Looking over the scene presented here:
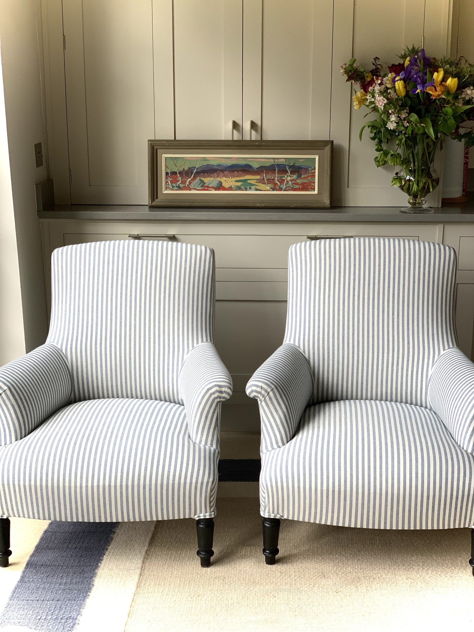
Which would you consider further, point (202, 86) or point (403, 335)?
point (202, 86)

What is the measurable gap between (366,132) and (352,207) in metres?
0.35

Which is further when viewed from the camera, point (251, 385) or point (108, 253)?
point (108, 253)

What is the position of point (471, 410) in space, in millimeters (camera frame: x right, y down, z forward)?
(669, 269, 1705)

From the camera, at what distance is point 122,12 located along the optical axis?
271 cm

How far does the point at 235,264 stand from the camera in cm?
268

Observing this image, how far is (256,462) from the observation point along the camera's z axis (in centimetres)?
251

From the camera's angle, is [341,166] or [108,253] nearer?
[108,253]

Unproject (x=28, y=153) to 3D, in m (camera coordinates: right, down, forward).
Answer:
(-0.91, -0.71, 2.60)

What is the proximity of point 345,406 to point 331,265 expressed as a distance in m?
0.50

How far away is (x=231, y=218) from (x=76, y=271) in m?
0.77

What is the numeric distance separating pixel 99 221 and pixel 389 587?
1869 millimetres

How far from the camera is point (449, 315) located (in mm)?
2145

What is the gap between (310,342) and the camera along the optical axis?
6.97 feet

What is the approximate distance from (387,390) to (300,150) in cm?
125

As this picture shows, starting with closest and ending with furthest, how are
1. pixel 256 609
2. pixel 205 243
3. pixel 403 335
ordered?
pixel 256 609
pixel 403 335
pixel 205 243

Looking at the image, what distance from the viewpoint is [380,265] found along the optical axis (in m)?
2.11

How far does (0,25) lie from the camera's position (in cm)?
229

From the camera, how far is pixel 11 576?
1.80m

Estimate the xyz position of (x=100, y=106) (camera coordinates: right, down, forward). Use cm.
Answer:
(-64, -99, 281)

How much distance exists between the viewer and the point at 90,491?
167 centimetres

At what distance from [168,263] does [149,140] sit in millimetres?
894

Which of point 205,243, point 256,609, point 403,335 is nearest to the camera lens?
point 256,609
